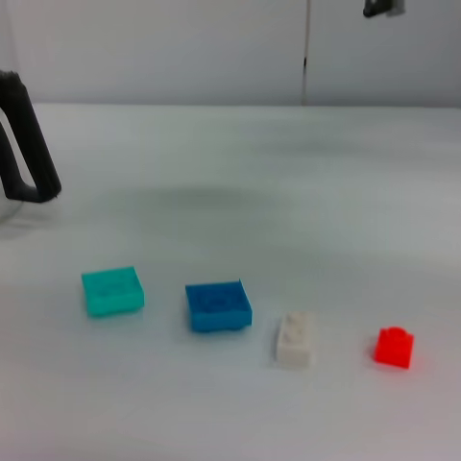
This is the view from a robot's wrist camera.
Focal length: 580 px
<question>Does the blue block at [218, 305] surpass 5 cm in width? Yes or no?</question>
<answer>no</answer>
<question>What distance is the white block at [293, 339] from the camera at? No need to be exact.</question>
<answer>28 cm</answer>
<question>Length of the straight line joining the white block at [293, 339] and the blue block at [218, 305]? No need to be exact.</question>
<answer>4 cm</answer>
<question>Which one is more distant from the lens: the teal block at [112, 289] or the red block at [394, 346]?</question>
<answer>the teal block</answer>
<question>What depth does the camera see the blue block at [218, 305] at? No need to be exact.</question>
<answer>31 cm</answer>
